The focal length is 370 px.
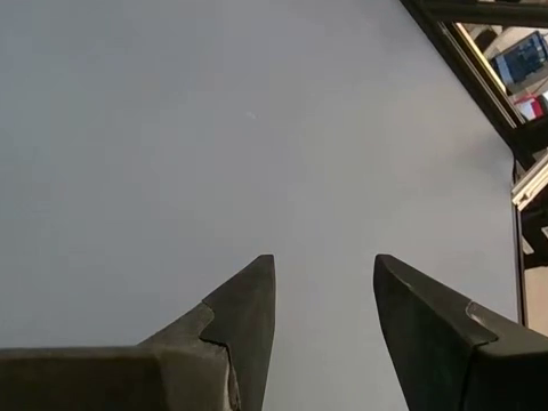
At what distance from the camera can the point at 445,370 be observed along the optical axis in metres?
0.07

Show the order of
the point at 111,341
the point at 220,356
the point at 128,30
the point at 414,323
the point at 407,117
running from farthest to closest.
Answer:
the point at 407,117
the point at 128,30
the point at 111,341
the point at 414,323
the point at 220,356

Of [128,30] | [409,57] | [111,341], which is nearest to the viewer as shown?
[111,341]

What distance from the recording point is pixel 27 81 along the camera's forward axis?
14.4 cm

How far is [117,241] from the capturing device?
0.14 meters

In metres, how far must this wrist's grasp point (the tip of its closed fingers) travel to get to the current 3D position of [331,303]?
0.10

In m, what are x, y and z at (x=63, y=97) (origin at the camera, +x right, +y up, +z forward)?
(-0.083, 0.043, 0.150)

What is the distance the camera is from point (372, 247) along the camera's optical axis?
236 millimetres

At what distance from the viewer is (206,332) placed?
63mm

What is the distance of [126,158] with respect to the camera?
0.515ft

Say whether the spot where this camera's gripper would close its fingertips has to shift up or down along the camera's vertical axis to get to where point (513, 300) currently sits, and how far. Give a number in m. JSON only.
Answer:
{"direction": "down", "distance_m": 0.069}

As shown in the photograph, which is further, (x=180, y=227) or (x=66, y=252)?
(x=180, y=227)

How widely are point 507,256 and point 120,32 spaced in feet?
1.27

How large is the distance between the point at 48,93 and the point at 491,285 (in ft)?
1.14

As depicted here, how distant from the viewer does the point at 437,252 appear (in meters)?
0.28

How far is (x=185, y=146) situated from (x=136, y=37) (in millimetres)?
60

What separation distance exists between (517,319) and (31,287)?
1.223ft

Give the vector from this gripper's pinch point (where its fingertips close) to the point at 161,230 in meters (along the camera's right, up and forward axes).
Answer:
(-0.062, 0.010, 0.046)

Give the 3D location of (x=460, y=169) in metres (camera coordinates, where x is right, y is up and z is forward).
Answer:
(0.191, 0.037, 0.369)

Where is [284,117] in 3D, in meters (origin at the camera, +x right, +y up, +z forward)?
(0.007, 0.055, 0.229)

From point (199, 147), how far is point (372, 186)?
13.3cm

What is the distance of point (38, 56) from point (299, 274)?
148 mm

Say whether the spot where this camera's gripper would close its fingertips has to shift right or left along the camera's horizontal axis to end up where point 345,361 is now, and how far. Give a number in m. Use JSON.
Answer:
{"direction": "right", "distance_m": 0.022}

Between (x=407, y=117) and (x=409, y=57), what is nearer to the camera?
(x=407, y=117)

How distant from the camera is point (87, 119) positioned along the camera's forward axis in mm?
153

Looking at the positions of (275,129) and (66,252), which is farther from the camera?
(275,129)

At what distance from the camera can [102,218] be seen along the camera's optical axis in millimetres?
142
